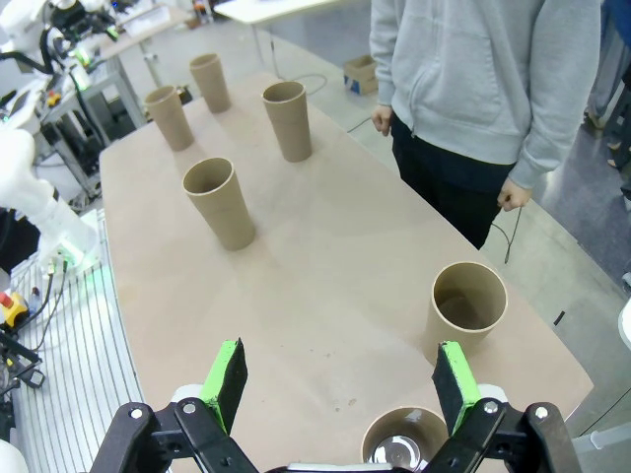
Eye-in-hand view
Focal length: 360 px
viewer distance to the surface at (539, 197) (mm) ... 1696
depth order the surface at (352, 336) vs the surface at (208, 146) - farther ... surface at (208, 146)
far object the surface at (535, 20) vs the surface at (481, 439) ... surface at (535, 20)
